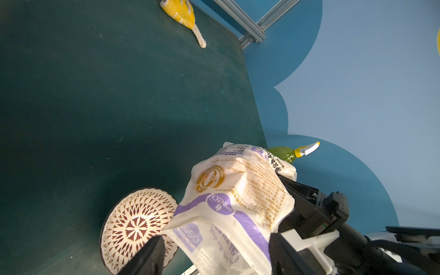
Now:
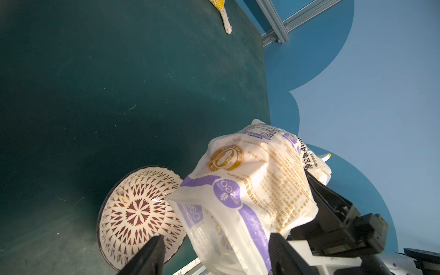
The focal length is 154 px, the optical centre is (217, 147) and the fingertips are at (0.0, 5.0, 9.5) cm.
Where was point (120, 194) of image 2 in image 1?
[118, 217]
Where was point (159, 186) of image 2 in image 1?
[151, 204]
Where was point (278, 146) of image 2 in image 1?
[250, 158]
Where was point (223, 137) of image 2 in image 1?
[203, 162]
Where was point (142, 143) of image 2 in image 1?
[132, 168]
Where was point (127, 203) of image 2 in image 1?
[125, 223]
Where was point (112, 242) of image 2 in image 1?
[115, 257]
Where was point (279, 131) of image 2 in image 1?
[247, 146]
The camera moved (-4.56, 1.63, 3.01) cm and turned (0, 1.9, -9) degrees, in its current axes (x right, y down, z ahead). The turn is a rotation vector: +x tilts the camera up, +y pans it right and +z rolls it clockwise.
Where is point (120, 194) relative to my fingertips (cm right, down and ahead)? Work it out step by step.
Same point in image 1: (118, 217)
Lens distortion: small
With the camera's turn undone = (118, 217) rotated by (0, -1.9, 9) degrees = (101, 202)
Shift in x = 101 - 120 = -19 px
Pixels from centre = 101 - 217 = -116 px
Depth = (focal length · move right - pixels from centre · move ahead) / shift = (154 · (-4.56) - (-116) · 3.01) / (-19) = (-702.24 - (-349.16)) / (-19) = -353.08 / (-19) = 18.6 cm
Right of the camera ≈ -11.7 cm
Down from the camera ≈ 5.4 cm
Offset = (right, down, depth) - fingertips = (-11.7, 5.4, 18.6) - (0.0, 5.0, 9.5) = (-11.7, 0.4, 9.1) cm
Between the fingers? no
